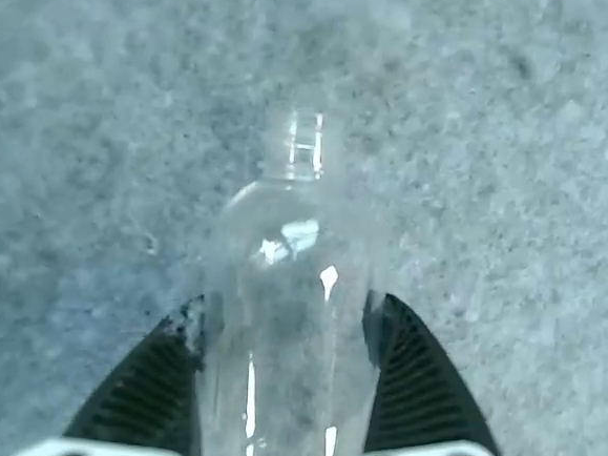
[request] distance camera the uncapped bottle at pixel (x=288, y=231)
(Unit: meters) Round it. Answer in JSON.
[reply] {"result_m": 0.13}
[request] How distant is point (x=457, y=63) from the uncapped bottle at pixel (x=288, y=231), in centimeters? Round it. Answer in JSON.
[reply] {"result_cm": 7}
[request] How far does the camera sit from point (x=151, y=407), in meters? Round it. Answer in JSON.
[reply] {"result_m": 0.09}
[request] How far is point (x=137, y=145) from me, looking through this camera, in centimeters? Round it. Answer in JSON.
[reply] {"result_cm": 13}
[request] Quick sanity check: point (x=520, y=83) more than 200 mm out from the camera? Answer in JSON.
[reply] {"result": false}
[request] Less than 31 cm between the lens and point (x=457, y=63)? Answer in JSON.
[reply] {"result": true}
